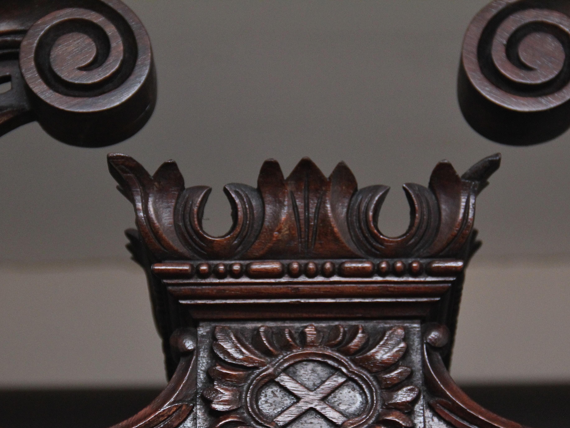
Prompt: Measure longest side of the x-shaped carved motif. Measure in cm. Reply in plain English.
Response: About 3.8 centimeters, I think.

Prompt: Say the depth of the x-shaped carved motif. Measure in cm. Reply in plain English.
Response: Estimated at 69.8 centimeters.

